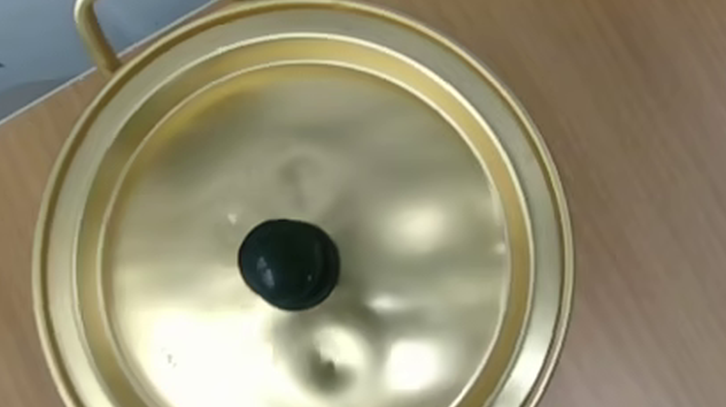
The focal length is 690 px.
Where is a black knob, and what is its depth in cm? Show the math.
Position in the image: (291, 264)
Edge pixels: (238, 265), (340, 265)
Size in pixels = 340 - 238 = 102 px
Actual size ≈ 3.0 cm
Distance = focal length × actual size / size in pixels = 690 × 3.0 / 102 = 20.3 cm
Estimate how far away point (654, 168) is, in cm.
28.5
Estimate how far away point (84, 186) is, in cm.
22.5
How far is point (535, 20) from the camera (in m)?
0.293
